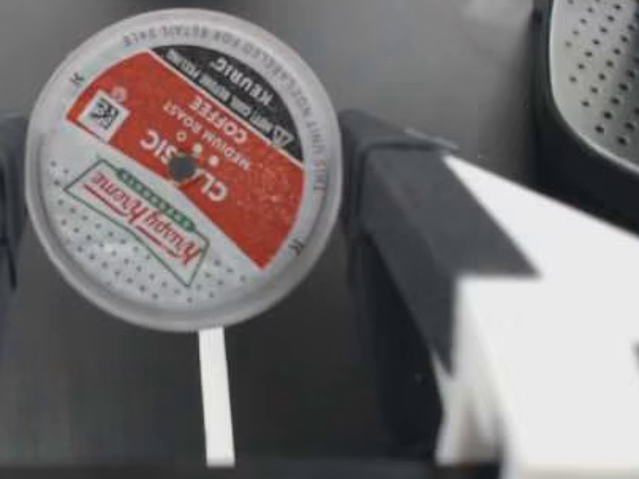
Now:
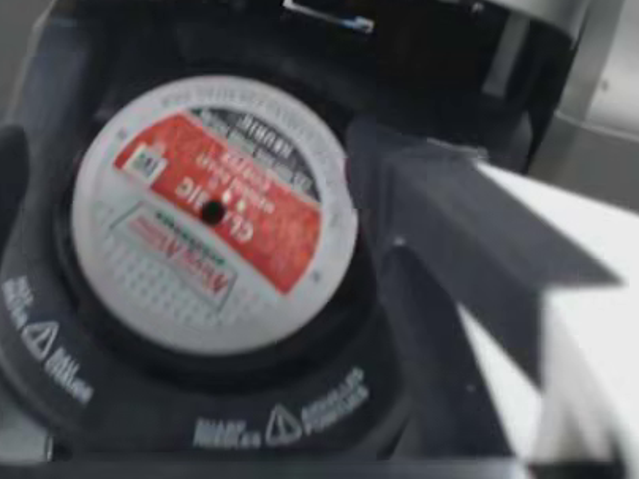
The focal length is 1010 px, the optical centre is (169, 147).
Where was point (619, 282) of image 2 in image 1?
on the gripper
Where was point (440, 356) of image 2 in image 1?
on the gripper
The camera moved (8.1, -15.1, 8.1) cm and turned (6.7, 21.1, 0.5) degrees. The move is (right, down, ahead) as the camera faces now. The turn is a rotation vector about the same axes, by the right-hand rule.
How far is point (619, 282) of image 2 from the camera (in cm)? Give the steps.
Same point in image 1: it moves with the camera, so can't triangulate
Depth ≈ 7.1 cm
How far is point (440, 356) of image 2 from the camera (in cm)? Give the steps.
Same point in image 1: it moves with the camera, so can't triangulate
Depth ≈ 10.0 cm
